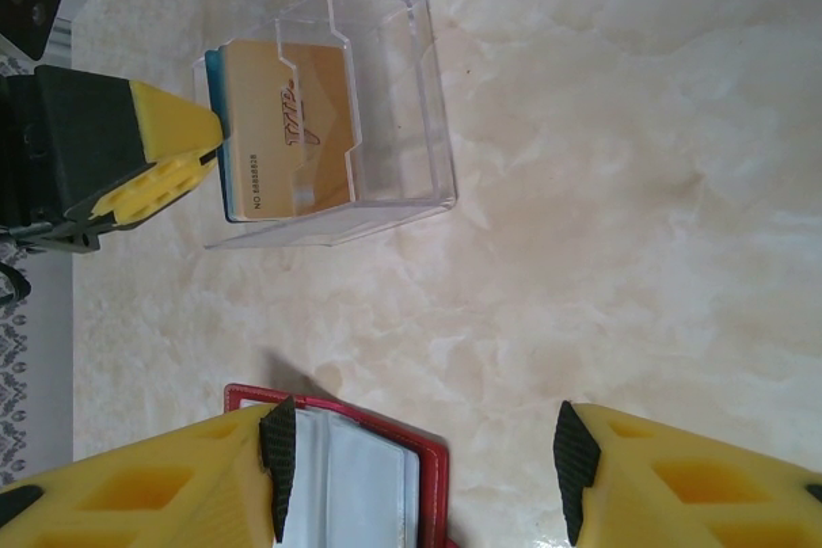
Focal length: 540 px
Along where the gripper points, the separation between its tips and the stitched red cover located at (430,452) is 10.5 centimetres.
